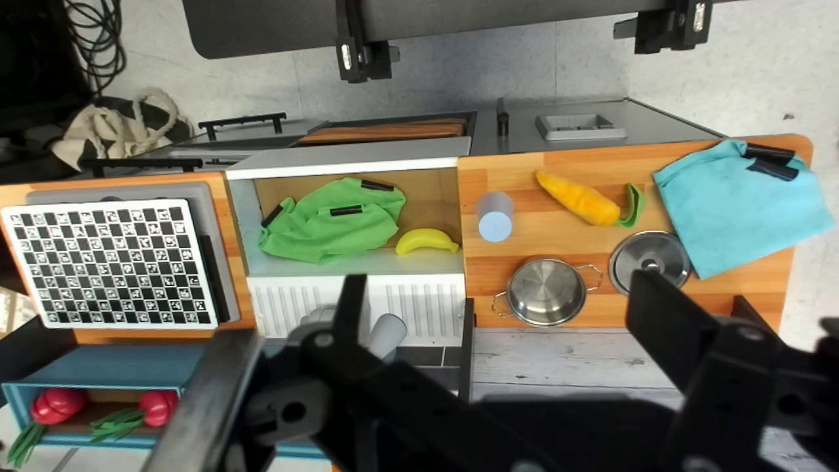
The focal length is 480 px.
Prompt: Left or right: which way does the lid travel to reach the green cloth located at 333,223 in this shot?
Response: left

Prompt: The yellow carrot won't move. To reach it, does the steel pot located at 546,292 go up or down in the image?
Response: up

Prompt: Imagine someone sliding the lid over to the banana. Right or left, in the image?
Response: left

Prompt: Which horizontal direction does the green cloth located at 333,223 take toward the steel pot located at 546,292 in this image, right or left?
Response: right

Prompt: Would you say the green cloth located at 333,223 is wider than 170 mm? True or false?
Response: False.

